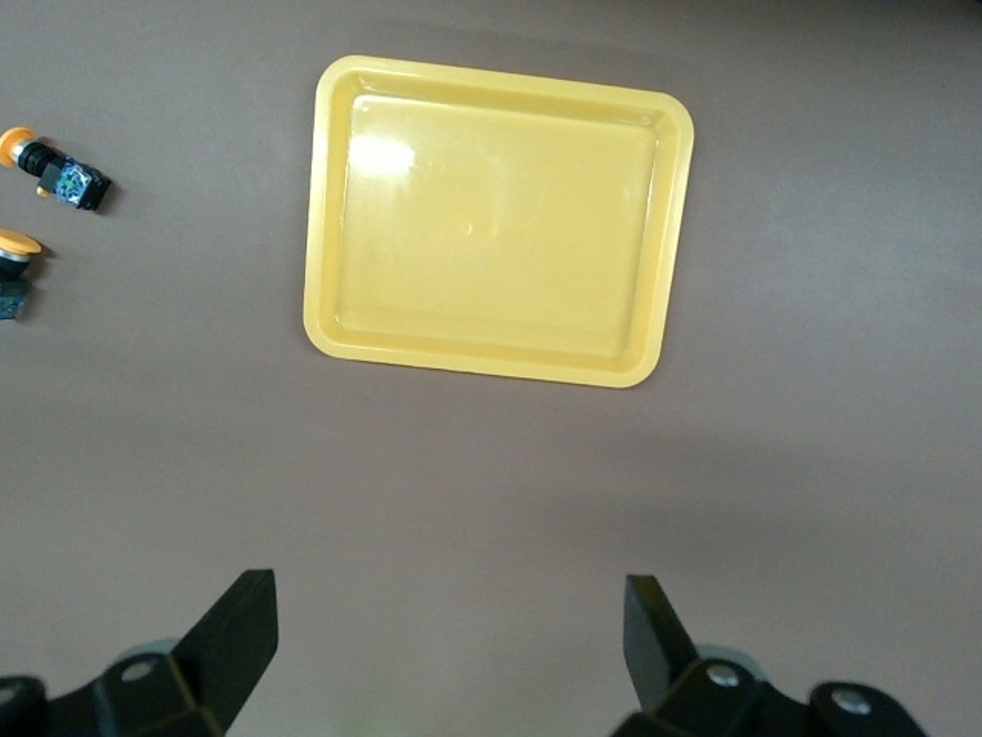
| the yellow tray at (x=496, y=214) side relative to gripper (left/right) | Right. |
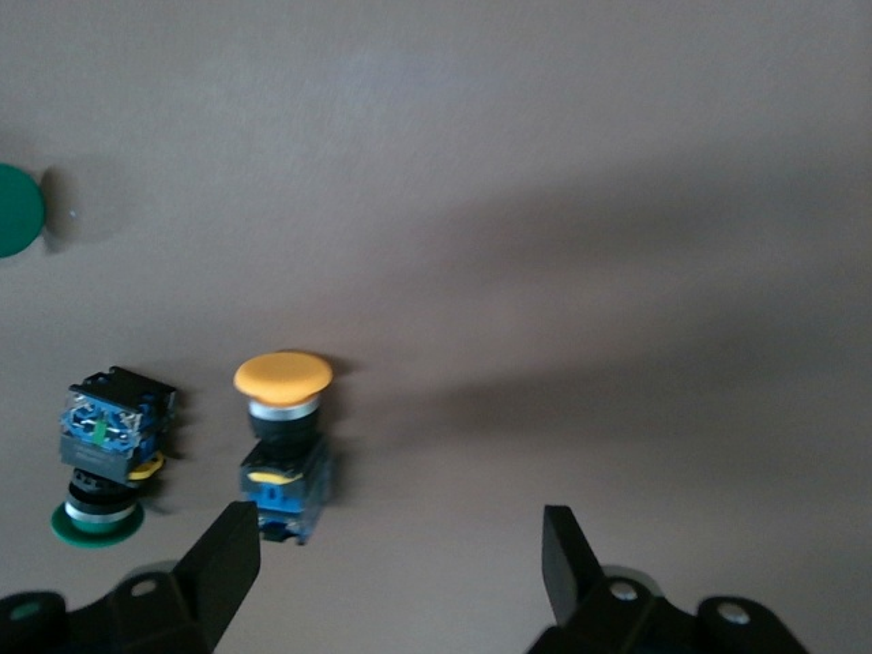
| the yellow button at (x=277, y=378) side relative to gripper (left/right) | Left. |
